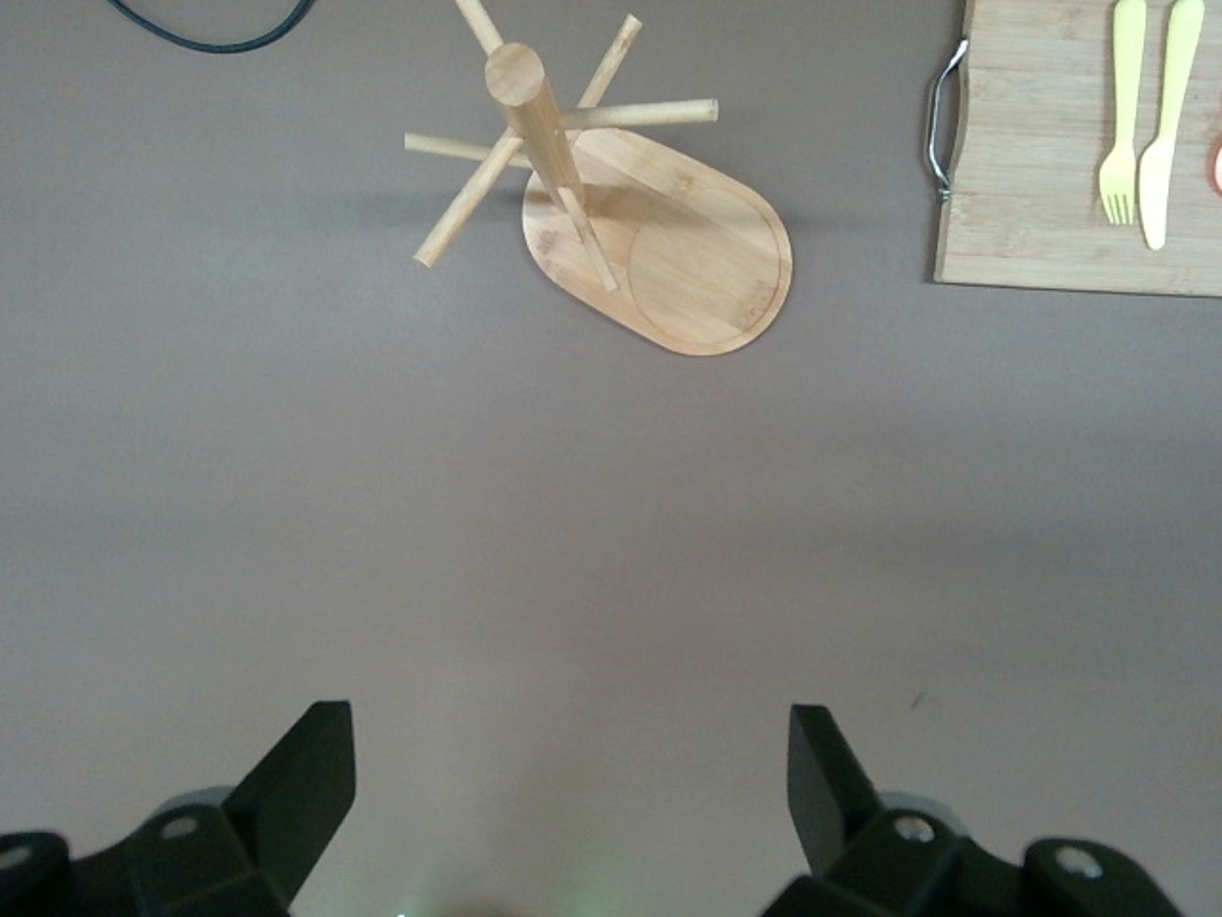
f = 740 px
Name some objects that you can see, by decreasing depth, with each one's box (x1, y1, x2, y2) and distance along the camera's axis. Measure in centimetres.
wooden mug tree: [405, 0, 792, 355]; 58.0 cm
yellow knife: [1138, 0, 1205, 250]; 56.2 cm
wooden tray: [934, 0, 1222, 296]; 56.2 cm
yellow fork: [1098, 0, 1148, 225]; 55.3 cm

